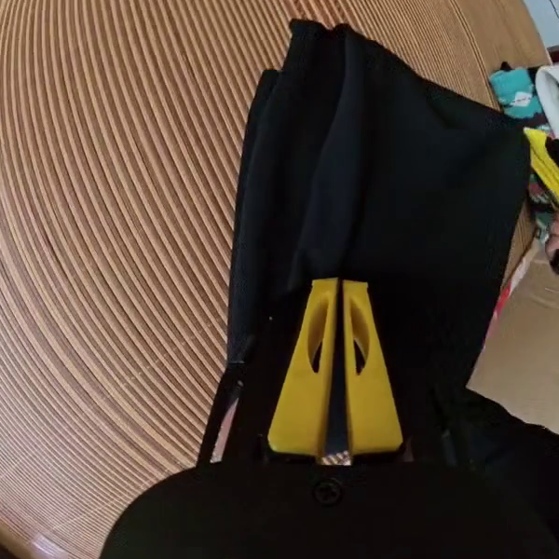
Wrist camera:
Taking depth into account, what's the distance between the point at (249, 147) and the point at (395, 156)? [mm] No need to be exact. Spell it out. Ninety-nine millimetres.
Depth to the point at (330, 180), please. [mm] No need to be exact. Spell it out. One hundred thirty-nine millimetres.
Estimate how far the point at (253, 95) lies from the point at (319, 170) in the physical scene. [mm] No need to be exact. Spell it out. Sixty-six millimetres.
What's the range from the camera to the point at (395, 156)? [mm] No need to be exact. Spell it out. One hundred fifty-nine millimetres.
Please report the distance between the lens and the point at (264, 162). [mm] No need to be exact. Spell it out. One hundred thirty-two millimetres.
